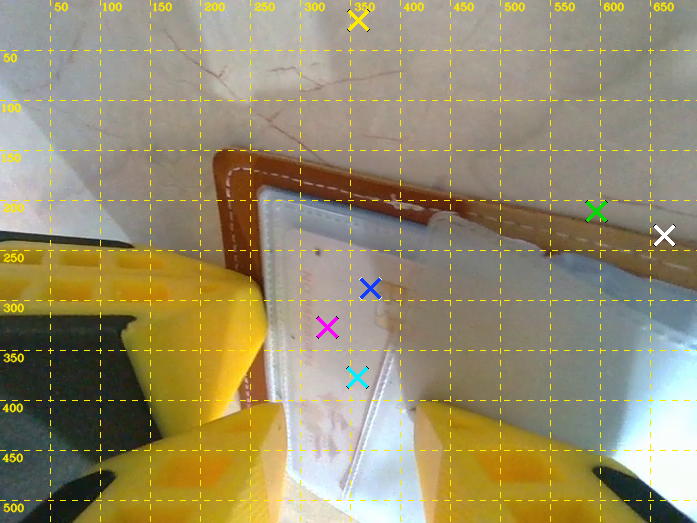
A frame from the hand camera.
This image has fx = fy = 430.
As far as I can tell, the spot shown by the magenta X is 98 mm from the camera.
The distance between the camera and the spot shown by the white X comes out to 65 mm.
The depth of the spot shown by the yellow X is 72 mm.
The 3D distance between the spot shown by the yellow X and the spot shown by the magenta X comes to 62 mm.
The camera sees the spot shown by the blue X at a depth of 88 mm.
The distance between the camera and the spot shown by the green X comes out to 68 mm.
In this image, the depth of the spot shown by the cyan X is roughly 100 mm.
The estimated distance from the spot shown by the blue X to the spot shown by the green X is 42 mm.
